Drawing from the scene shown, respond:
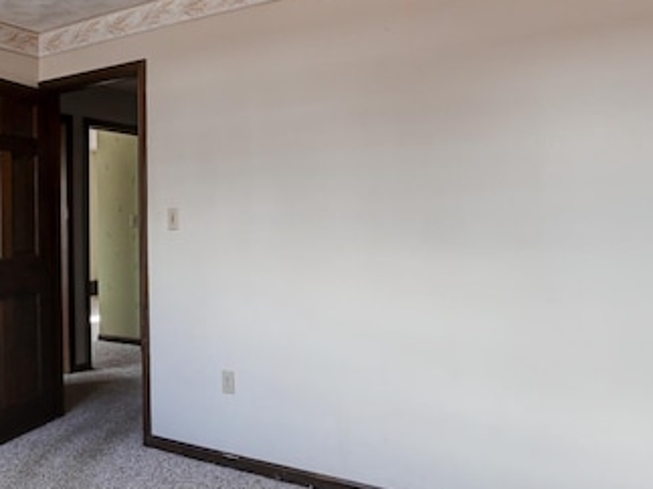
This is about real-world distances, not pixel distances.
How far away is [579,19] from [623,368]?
128 centimetres

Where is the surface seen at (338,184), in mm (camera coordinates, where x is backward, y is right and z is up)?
(-2879, 38, 271)

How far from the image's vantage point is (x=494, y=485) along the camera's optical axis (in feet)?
8.80

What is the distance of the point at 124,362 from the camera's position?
5.32 m

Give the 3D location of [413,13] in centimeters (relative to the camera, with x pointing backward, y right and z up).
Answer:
(-273, 35, 98)

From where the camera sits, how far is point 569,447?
2575mm

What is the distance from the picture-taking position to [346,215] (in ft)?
9.42

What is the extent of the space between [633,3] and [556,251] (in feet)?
3.01

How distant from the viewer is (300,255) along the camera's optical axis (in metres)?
2.97

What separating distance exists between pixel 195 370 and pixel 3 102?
72.1 inches

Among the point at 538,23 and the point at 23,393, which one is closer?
the point at 538,23

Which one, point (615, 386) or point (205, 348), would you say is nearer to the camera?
point (615, 386)

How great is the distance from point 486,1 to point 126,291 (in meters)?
4.60

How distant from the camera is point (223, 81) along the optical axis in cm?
311

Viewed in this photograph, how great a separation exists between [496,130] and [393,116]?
1.37 ft

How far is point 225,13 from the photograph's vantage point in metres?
3.08

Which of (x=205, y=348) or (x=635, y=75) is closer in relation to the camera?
(x=635, y=75)

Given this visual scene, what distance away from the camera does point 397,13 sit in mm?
2759

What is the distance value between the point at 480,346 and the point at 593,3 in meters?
1.35

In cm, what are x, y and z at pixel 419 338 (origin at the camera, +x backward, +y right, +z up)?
(-277, 37, -39)

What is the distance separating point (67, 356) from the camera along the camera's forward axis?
15.9 feet
